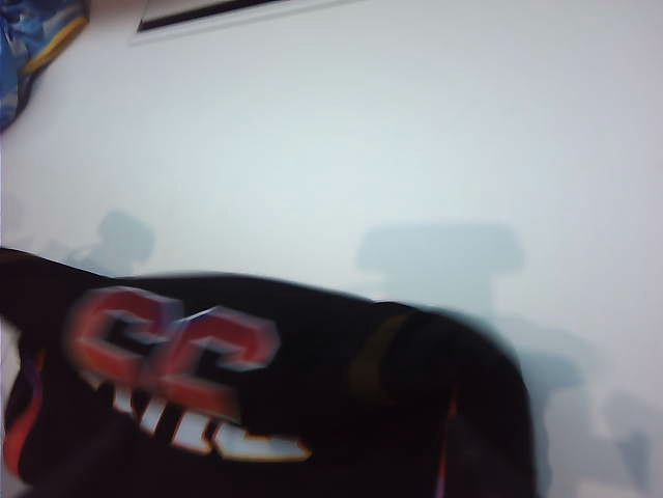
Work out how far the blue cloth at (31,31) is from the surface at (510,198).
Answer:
67.2 cm
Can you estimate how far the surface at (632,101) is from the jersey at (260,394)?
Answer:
24.1 cm
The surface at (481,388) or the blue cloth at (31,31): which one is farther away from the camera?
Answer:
the blue cloth at (31,31)
